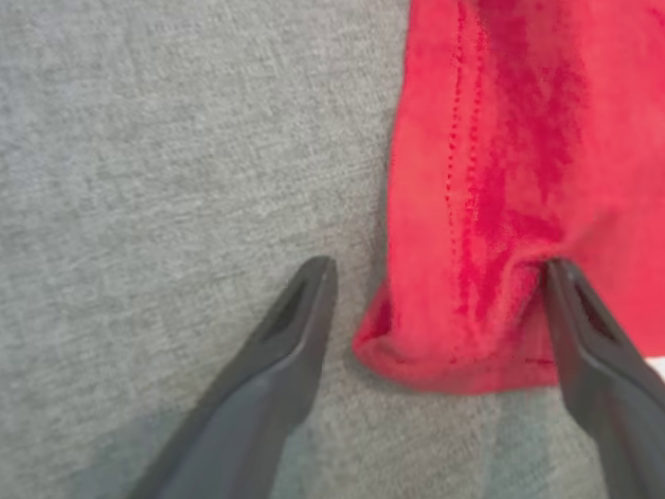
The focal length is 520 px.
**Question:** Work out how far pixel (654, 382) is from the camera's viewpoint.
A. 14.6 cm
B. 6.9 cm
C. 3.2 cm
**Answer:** B

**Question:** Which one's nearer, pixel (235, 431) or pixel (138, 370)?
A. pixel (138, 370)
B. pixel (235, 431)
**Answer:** B

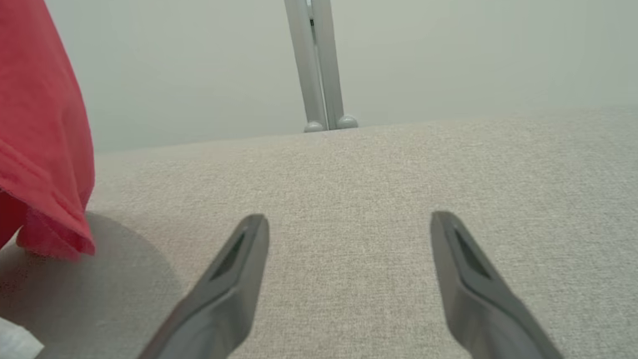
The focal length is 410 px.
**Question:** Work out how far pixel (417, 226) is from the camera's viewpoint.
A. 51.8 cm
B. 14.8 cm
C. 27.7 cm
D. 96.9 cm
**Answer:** C

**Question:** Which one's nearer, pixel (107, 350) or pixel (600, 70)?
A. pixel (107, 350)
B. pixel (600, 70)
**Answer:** A

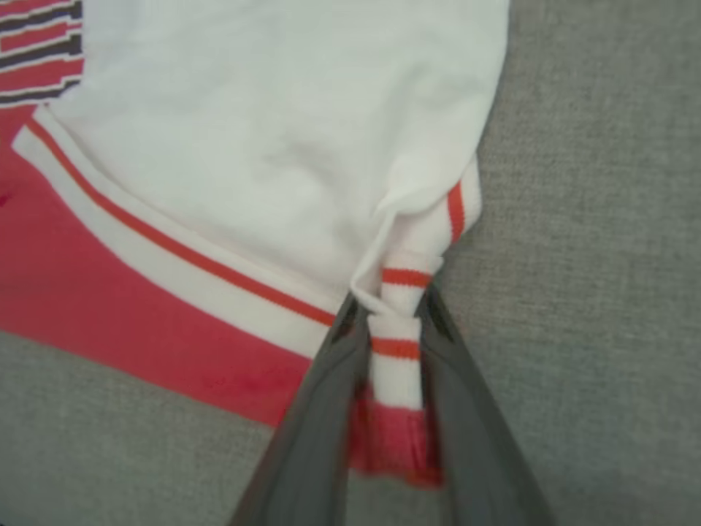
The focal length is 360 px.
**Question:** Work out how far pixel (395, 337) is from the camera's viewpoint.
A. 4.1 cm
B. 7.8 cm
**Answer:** B

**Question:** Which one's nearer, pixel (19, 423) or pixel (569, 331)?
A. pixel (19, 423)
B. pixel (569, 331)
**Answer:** B

